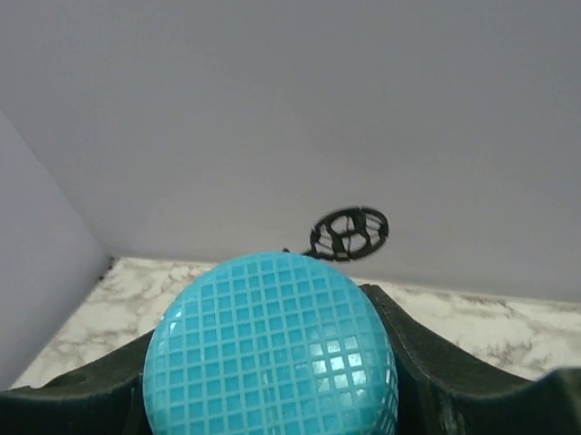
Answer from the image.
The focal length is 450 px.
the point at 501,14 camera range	0.42 meters
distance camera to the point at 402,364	0.08 meters
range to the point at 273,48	0.53 meters
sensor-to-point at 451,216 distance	0.60 meters
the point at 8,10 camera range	0.64 meters
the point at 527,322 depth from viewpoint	0.60 meters
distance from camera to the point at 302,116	0.58 meters
